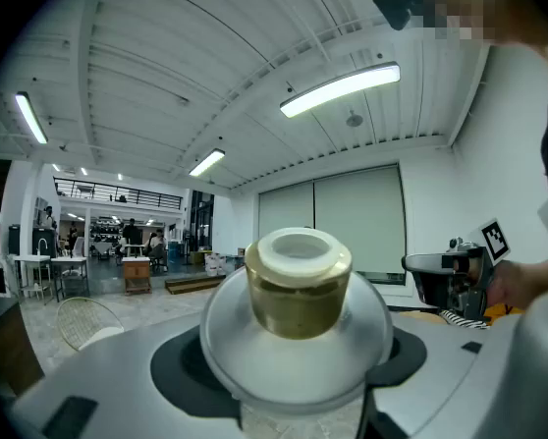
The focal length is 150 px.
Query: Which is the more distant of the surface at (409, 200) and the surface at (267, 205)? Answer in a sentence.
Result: When the surface at (409, 200) and the surface at (267, 205) are compared by camera distance, the farther is the surface at (267, 205).
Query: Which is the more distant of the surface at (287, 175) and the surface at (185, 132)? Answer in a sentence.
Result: When the surface at (287, 175) and the surface at (185, 132) are compared by camera distance, the farther is the surface at (287, 175).
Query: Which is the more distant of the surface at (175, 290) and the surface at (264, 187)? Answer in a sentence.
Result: When the surface at (175, 290) and the surface at (264, 187) are compared by camera distance, the farther is the surface at (264, 187).
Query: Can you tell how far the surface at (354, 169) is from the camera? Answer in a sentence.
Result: In camera coordinates, the surface at (354, 169) has a depth of 2.62m.
